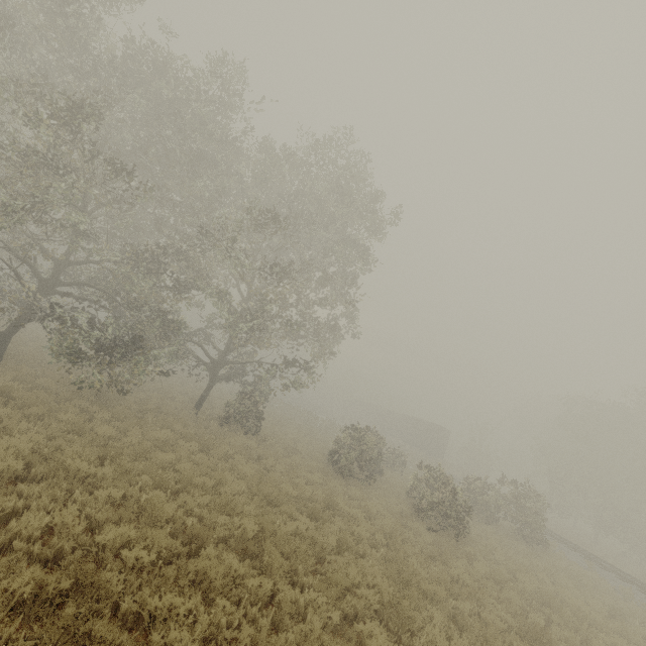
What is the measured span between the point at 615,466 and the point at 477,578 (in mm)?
29100

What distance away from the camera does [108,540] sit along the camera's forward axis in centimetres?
583

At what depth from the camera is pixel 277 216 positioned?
13391 mm

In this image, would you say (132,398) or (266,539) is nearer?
(266,539)

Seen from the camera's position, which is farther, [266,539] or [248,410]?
[248,410]

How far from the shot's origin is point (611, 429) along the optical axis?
2906cm

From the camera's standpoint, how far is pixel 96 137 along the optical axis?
15.0 meters

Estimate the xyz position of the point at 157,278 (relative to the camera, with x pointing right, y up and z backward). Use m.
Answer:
(-7.39, 2.01, -14.46)

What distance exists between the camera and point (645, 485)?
26391 mm

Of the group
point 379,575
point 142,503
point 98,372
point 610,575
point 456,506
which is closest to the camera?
point 142,503

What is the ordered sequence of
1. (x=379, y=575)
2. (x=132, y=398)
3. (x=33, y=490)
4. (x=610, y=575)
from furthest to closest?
(x=610, y=575)
(x=132, y=398)
(x=379, y=575)
(x=33, y=490)

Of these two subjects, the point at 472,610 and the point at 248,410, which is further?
the point at 248,410

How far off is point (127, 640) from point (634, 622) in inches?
740

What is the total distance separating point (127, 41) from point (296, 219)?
9.95 meters

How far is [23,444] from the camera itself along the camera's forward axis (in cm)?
743

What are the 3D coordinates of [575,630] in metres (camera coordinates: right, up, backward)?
(7.74, -9.41, -9.89)

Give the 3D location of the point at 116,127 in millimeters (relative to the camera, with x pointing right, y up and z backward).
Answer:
(-9881, 9349, -15461)

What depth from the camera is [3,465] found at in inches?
258

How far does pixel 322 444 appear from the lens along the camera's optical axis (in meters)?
24.2

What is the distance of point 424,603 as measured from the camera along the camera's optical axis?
7.64m

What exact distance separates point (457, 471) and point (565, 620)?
3101cm
